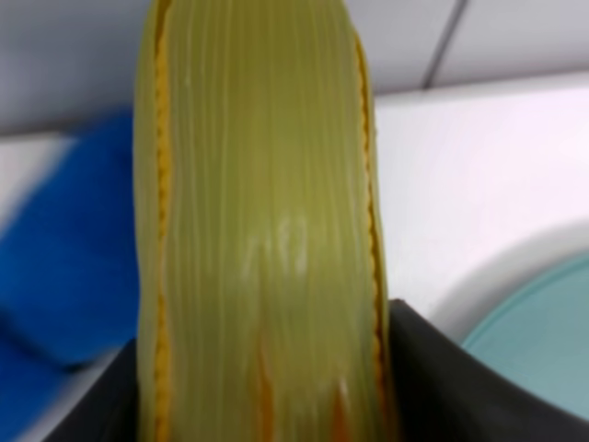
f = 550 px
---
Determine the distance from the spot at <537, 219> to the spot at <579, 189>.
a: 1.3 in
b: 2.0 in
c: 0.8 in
c
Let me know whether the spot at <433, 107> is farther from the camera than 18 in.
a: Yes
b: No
b
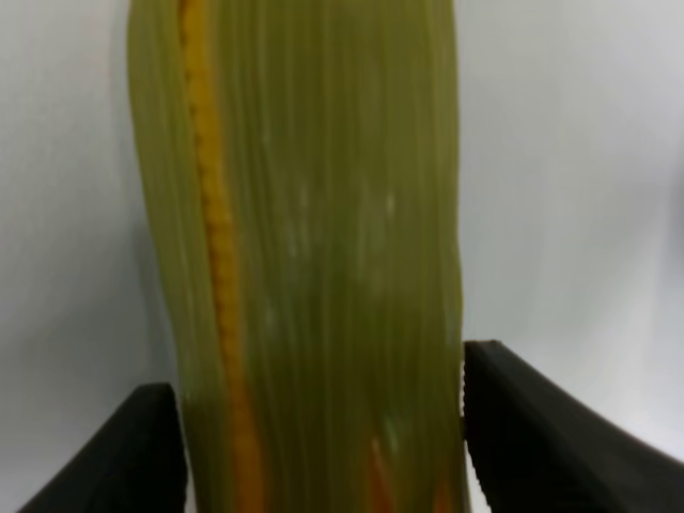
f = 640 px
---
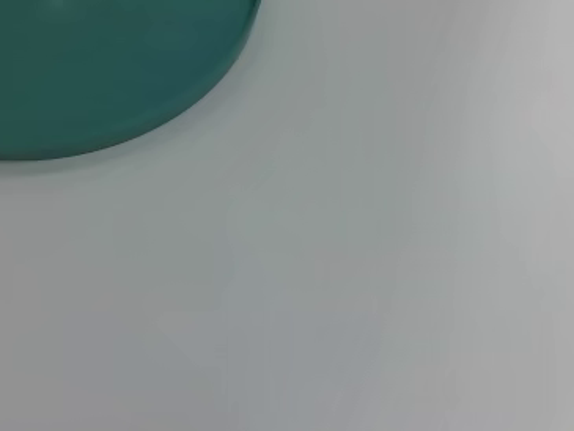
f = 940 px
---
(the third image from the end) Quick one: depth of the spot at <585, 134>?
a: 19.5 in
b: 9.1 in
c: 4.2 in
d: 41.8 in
b
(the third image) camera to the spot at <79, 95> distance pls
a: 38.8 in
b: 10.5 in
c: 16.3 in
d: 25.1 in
c
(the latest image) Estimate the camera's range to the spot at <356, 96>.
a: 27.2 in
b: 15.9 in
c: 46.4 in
b
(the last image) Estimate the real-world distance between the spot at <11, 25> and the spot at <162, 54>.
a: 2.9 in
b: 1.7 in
a
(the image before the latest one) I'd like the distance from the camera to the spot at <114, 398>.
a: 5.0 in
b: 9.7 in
a
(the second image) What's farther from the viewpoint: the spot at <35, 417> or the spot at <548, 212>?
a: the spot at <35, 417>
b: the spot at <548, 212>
b
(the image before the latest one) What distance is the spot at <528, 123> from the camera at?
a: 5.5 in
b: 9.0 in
a
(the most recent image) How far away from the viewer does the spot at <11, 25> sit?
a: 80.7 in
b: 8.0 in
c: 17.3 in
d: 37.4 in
c
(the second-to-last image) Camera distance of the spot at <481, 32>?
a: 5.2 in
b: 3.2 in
a
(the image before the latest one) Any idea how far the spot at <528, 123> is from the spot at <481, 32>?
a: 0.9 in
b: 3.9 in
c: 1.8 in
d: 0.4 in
a
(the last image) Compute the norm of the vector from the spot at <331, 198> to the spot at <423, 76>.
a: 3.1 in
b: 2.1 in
a
